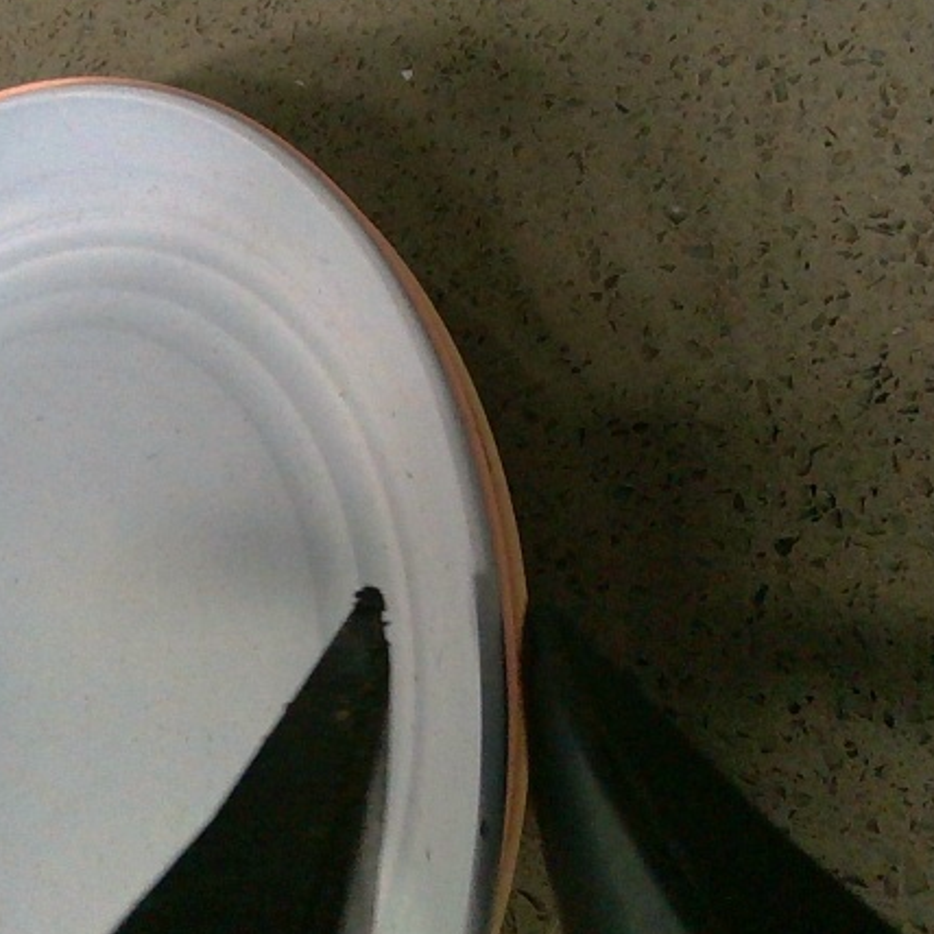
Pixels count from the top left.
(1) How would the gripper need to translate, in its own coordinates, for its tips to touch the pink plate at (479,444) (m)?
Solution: 0.007 meters to the right, 0.012 meters up and 0.020 meters forward in the hand's frame.
